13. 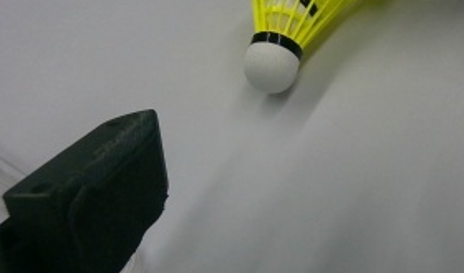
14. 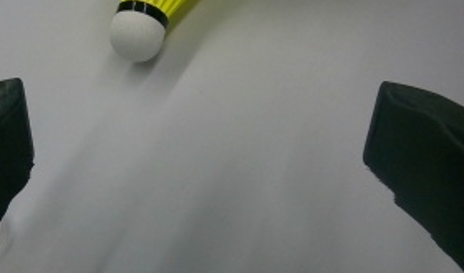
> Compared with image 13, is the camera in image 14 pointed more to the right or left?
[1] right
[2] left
1
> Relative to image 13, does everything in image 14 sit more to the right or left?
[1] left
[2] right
1
